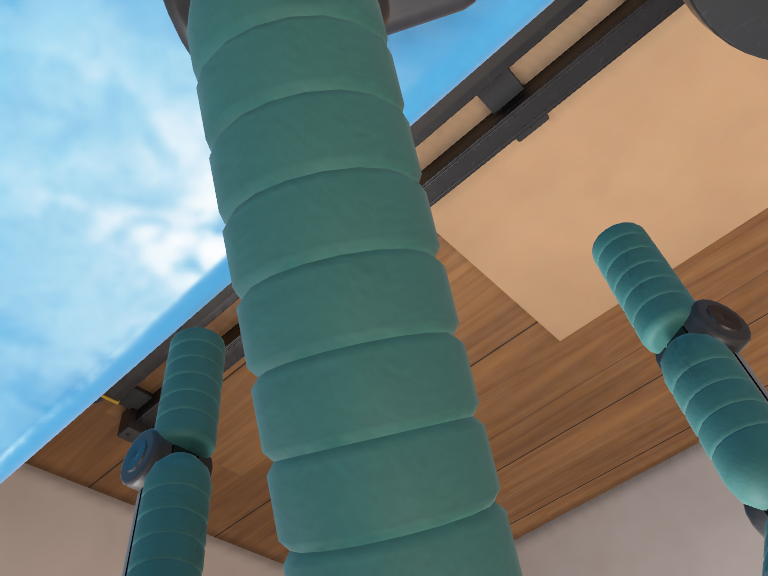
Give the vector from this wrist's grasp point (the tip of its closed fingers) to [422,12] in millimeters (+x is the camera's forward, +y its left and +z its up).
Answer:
(41, -14, 62)

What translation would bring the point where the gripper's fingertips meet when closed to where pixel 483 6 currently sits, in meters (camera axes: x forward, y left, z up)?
(0.066, -0.037, 0.075)

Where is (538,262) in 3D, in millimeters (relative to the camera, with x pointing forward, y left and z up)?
(1274, -287, 47)

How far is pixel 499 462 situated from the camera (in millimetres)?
1691

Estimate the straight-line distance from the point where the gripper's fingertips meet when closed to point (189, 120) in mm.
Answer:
115

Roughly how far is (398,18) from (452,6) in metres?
0.02

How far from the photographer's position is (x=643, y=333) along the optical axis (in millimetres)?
167

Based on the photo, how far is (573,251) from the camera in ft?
4.15

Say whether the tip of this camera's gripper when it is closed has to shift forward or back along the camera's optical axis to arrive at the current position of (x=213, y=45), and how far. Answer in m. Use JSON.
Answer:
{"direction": "back", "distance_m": 0.124}

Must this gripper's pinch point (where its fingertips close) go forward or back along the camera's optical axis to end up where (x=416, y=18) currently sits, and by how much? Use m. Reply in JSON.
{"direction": "forward", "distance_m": 0.043}

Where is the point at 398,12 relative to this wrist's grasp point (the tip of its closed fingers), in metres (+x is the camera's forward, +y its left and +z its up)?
(0.040, -0.006, 0.062)

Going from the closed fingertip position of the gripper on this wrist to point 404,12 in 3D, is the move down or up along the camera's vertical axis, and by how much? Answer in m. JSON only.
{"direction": "up", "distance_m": 0.062}

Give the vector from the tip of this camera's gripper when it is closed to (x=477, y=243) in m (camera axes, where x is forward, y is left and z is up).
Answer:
(1.054, -0.170, 0.055)

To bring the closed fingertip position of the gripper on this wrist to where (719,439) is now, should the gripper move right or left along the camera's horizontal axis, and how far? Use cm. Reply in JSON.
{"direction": "right", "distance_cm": 7.1}

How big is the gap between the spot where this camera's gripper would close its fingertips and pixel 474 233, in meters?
1.05

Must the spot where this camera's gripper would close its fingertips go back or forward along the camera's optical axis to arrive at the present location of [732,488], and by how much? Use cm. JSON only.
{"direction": "back", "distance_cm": 3.7}

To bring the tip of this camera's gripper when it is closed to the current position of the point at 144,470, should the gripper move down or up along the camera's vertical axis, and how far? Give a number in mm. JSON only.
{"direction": "down", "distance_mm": 68}

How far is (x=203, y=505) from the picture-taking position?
0.521 feet
